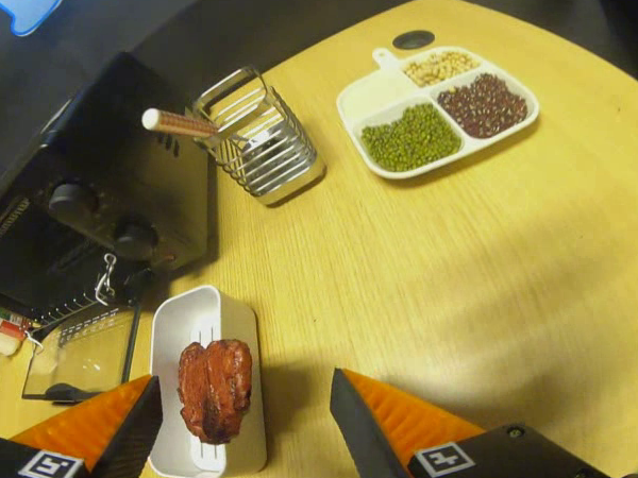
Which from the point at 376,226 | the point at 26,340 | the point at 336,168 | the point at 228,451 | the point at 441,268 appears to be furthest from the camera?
the point at 26,340

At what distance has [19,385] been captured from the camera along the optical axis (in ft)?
1.25

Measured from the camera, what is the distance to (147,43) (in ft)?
1.23

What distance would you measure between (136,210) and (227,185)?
13.2cm

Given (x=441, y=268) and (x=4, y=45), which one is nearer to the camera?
(x=441, y=268)

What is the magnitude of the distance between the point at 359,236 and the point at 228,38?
1.299ft

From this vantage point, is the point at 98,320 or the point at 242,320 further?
the point at 98,320

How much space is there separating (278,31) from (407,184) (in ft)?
1.18

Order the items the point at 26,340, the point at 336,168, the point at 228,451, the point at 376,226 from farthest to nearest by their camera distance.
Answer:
the point at 26,340 → the point at 336,168 → the point at 376,226 → the point at 228,451

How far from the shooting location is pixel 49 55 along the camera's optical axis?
330 millimetres

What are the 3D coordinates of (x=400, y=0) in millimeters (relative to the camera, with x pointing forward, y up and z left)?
(392, 408, -157)

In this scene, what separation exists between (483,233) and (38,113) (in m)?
0.65

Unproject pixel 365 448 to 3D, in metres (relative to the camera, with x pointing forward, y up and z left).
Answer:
(0.097, -0.081, -0.021)

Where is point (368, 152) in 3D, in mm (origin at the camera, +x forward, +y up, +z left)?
(261, 76, -41)

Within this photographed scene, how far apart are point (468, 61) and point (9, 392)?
0.93 m

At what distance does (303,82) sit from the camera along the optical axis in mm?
392

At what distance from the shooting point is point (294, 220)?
27.7 cm

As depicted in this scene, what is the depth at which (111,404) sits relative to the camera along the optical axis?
0.10 meters

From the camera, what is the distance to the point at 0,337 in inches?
16.14

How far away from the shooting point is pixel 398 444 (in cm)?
8.7

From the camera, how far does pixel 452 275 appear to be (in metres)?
0.19

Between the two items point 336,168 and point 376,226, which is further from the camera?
point 336,168

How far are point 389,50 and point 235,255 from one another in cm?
31.7
